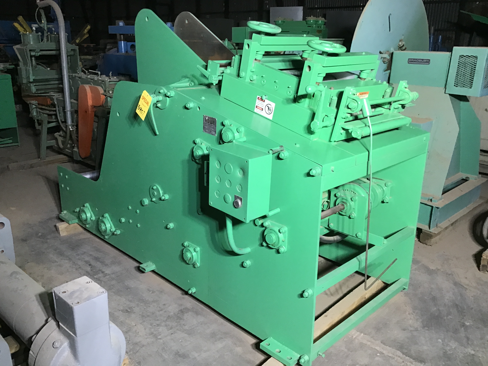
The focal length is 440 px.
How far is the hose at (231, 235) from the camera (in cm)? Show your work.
Endpoints: (225, 215), (248, 252)
True size ≈ 18.2 cm
Size in the image = √((248 - 225)² + (252 - 215)²) = 44 px
Distance = focal length × true size / size in the image = 440 × 18.2 / 44 = 182.0 cm
